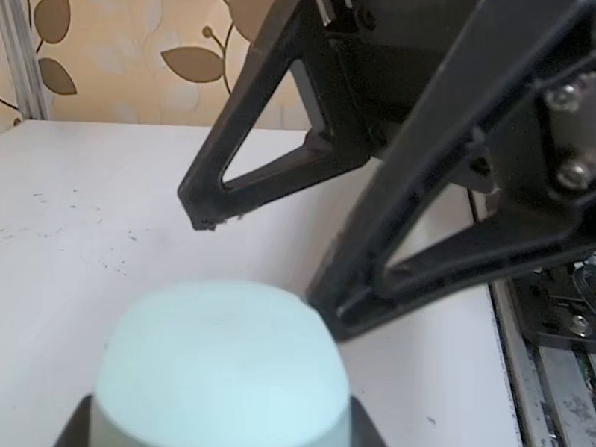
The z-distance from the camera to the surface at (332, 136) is 18.2 cm.
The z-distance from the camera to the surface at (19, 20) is 77.0 cm.
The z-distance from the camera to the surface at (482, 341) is 40.8 cm.
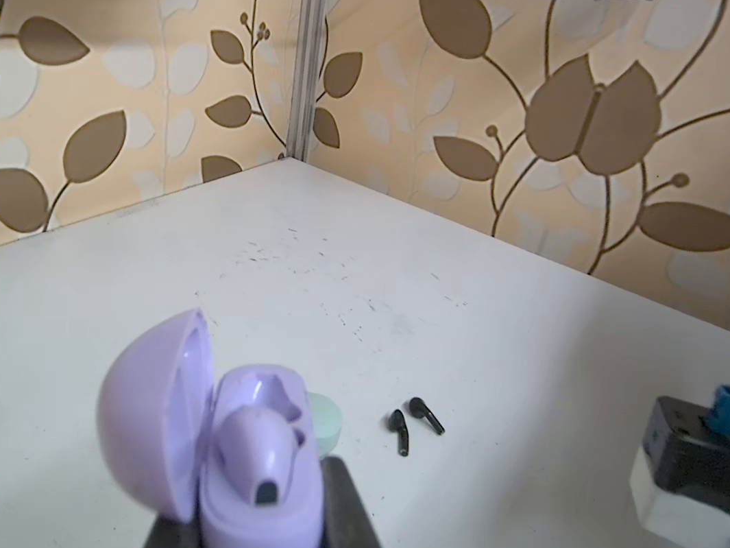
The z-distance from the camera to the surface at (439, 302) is 55.8 cm.
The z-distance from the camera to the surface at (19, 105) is 45.3 cm.
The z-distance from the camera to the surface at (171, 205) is 63.5 cm.
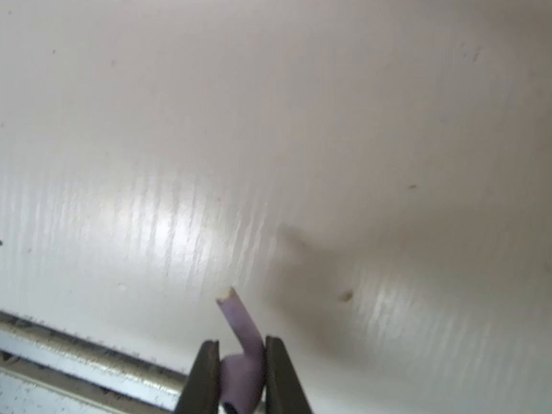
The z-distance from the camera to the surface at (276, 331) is 13.2 cm.
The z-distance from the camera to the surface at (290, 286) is 12.8 cm.
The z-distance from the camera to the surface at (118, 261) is 12.9 cm.
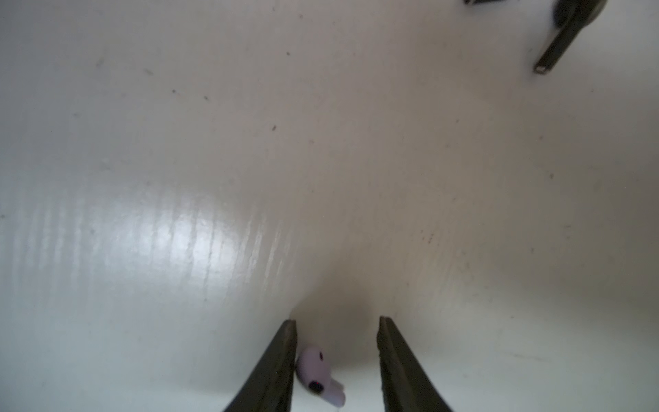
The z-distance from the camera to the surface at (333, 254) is 9.6 cm.
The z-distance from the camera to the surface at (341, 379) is 10.6 cm.
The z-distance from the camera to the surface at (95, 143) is 7.5 cm.
